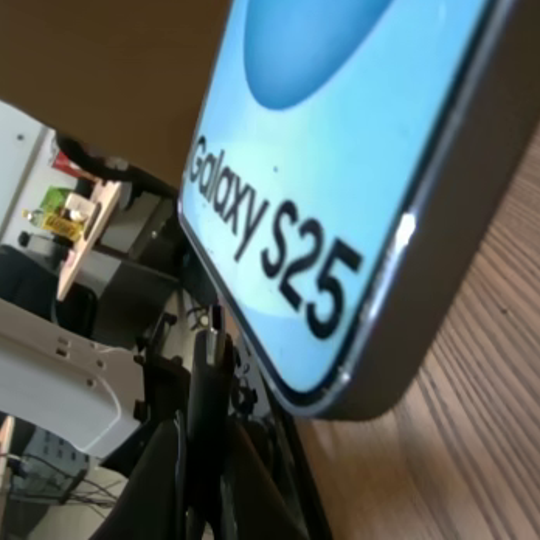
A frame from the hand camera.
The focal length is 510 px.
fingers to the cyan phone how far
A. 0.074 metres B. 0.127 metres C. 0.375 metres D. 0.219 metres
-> A
